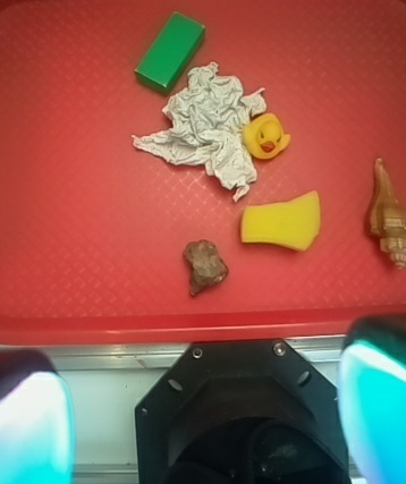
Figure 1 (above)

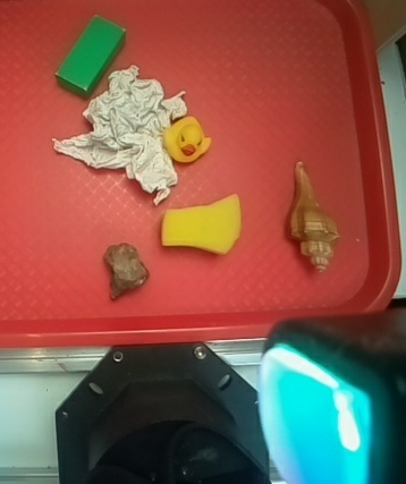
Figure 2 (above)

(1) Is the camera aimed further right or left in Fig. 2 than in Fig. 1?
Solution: Right.
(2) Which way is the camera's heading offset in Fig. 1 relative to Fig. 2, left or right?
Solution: Left.
